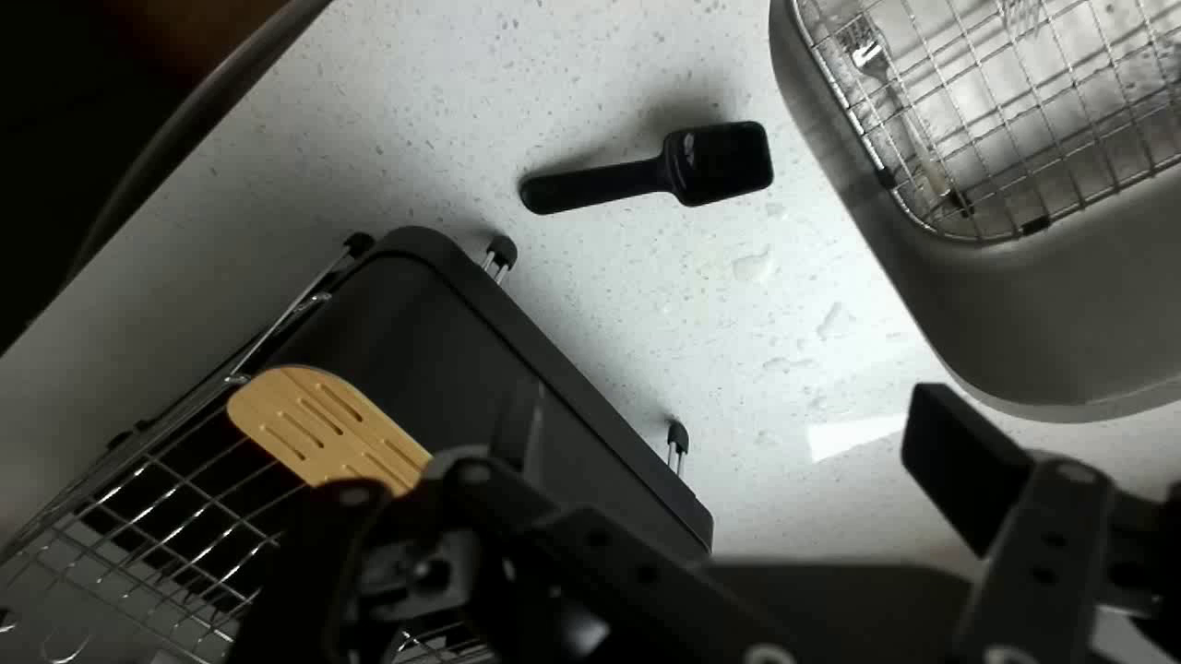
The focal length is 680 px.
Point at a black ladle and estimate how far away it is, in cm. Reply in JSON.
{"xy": [711, 167], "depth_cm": 36.0}
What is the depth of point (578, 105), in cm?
38.2
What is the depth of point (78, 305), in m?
0.50
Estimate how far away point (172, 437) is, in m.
0.41
